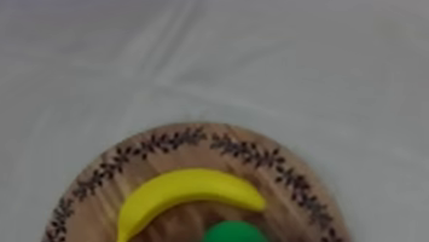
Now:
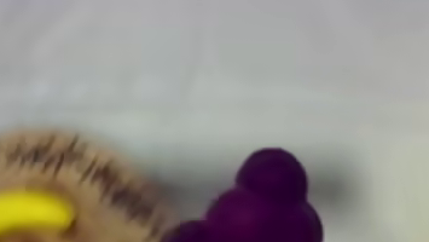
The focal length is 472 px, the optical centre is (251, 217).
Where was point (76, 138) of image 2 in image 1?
[281, 147]
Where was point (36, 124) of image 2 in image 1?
[247, 124]
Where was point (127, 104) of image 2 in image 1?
[328, 136]
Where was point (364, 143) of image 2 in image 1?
out of view
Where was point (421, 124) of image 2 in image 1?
out of view
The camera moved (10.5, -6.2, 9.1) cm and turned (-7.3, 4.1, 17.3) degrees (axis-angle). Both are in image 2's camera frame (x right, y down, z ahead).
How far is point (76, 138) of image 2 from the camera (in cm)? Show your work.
Match in image 1: (281, 147)
Lens distortion: too large to triangulate
Estimated depth ≈ 34.7 cm
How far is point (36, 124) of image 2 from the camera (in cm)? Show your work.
Match in image 1: (247, 124)
Lens distortion: too large to triangulate
Estimated depth ≈ 35.4 cm
